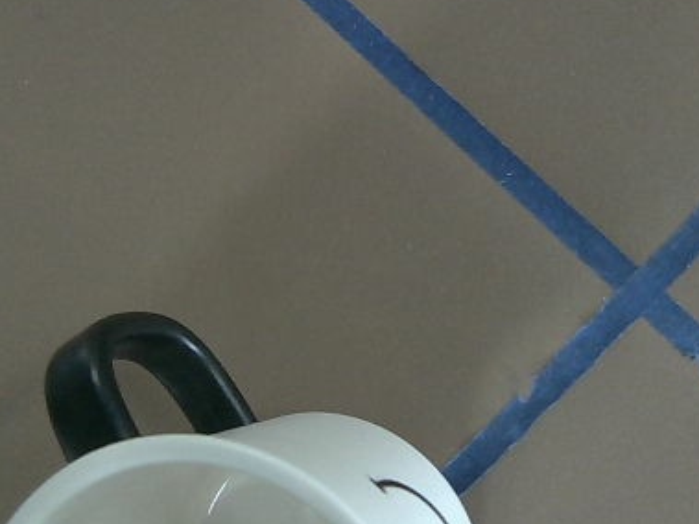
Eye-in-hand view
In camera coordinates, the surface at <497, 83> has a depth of 259 mm.
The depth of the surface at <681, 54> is 252 mm.
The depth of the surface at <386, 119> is 263 mm.
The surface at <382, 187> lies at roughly 261 mm from the camera.
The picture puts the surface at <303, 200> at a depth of 264 mm.
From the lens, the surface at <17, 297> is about 274 mm away.
